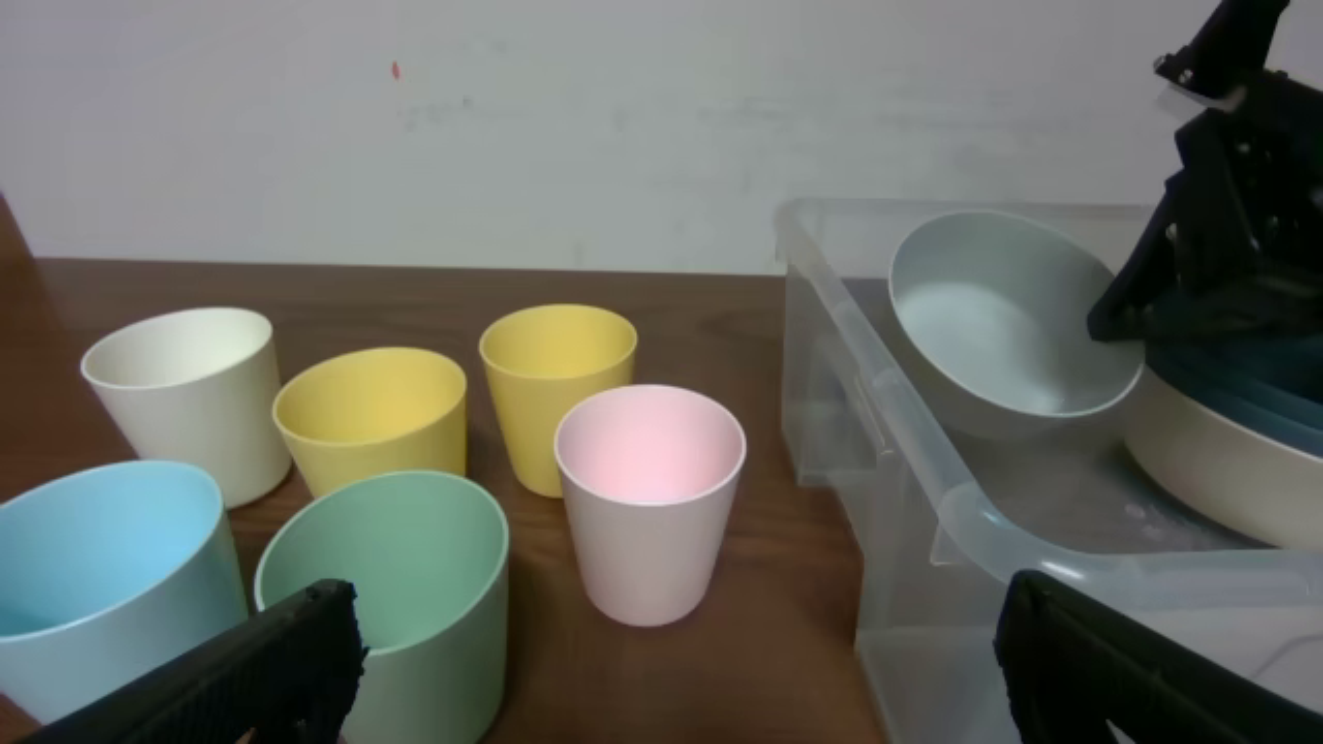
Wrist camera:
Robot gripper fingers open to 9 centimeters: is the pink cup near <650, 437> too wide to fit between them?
no
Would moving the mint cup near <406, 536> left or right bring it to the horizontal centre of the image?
right
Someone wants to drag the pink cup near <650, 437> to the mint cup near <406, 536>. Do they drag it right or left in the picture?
left
